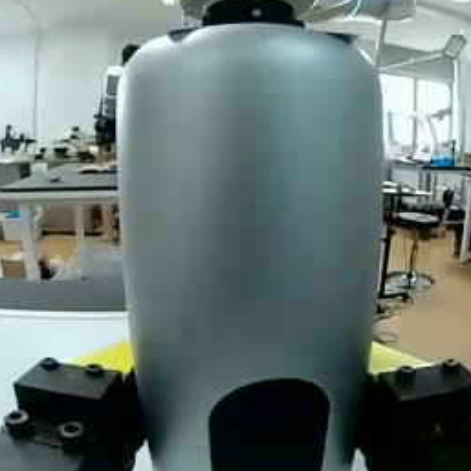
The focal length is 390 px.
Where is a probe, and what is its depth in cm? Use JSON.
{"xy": [251, 321], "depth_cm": 6.8}
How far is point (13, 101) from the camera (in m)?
4.342
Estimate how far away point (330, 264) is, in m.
0.070
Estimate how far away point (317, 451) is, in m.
0.068
